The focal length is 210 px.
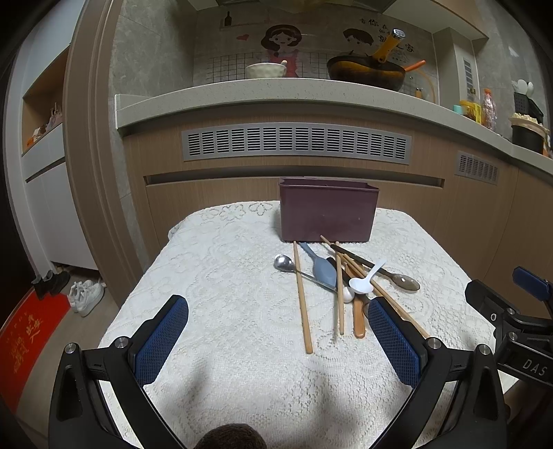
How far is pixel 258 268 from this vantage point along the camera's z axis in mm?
329

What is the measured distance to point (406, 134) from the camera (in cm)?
43.0

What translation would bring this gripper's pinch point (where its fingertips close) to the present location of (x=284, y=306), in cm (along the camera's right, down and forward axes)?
(0.9, 5.8, 12.8)

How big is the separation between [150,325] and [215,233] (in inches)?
14.53

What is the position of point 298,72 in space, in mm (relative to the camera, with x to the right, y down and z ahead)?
(102, -767, 799)

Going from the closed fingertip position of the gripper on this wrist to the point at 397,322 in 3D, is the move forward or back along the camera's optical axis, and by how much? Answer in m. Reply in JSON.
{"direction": "back", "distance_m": 0.051}

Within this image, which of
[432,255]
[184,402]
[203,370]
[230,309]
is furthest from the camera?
[432,255]

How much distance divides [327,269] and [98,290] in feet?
4.116

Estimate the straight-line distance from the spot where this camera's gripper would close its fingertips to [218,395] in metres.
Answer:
0.130

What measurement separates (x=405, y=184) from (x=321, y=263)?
0.379 m

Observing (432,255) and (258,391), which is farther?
(432,255)

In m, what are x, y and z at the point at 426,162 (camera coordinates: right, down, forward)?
(0.410, -0.195, 0.458)

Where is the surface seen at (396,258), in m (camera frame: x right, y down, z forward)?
(0.216, 0.045, 0.343)

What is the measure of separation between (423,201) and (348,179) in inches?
9.88

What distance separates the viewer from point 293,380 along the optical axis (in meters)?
0.169

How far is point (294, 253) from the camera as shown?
1.180 ft

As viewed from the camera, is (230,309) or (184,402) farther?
(230,309)

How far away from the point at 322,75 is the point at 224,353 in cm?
110.7

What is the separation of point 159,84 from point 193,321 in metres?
0.795

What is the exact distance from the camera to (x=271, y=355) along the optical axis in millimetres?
195

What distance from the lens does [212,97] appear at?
0.387 meters

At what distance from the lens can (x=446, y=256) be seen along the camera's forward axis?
0.334 m

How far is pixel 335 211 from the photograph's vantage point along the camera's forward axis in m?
0.360

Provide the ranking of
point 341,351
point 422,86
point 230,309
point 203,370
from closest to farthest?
point 203,370, point 341,351, point 230,309, point 422,86

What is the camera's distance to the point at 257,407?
142mm

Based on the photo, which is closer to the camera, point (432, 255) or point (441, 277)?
point (441, 277)

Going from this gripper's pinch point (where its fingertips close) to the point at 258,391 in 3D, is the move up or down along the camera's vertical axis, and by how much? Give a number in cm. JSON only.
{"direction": "down", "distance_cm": 11.2}
